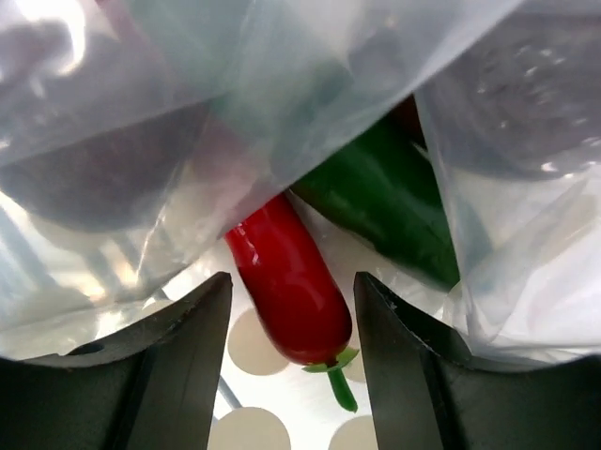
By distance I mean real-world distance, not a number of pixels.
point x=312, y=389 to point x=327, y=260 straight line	6 cm
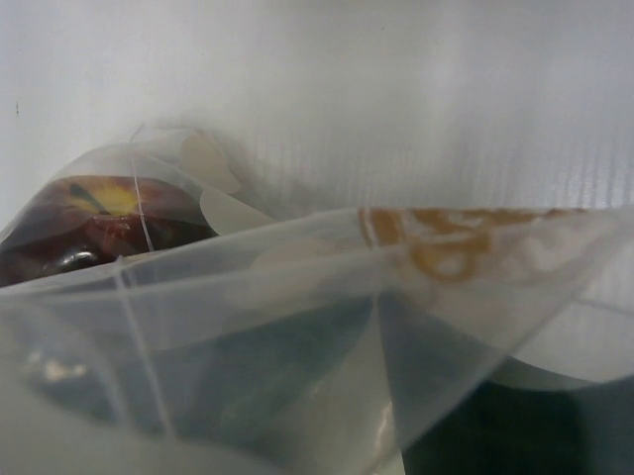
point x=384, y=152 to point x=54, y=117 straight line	17 cm
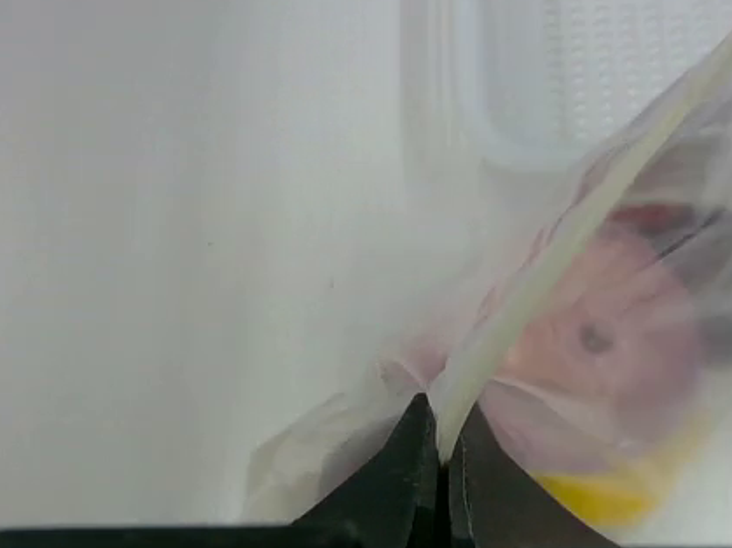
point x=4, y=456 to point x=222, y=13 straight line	33 cm
